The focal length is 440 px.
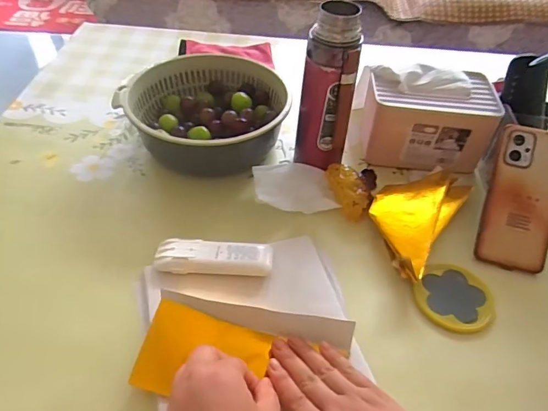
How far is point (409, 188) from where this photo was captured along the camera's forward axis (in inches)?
22.80

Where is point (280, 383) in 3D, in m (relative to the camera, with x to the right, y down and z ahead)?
(0.006, 0.153, 0.378)

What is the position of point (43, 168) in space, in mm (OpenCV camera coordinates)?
(-312, -50, 596)

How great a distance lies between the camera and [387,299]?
468mm

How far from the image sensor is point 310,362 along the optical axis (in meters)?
0.393

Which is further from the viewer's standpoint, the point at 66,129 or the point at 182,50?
the point at 182,50

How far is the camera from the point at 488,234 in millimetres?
515

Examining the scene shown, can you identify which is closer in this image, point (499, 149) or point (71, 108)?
point (499, 149)

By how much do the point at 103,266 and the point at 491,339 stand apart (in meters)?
0.427

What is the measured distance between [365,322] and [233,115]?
344 mm

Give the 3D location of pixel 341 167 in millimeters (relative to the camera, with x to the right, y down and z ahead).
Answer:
(88, -50, 571)

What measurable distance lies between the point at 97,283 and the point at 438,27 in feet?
3.945

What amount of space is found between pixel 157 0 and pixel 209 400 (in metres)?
1.272

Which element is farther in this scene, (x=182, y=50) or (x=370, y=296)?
(x=182, y=50)

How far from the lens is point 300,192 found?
1.846 ft

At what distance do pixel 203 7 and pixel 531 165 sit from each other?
1.066m

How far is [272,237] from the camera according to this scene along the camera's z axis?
533 mm

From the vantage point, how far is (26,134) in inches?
25.65

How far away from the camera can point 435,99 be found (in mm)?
600

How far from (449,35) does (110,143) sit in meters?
1.072

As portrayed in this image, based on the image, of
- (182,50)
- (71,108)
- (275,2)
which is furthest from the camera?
(275,2)

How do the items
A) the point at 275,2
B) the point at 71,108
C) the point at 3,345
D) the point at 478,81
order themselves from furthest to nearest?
the point at 275,2 → the point at 71,108 → the point at 478,81 → the point at 3,345

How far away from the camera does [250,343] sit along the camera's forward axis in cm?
42.4
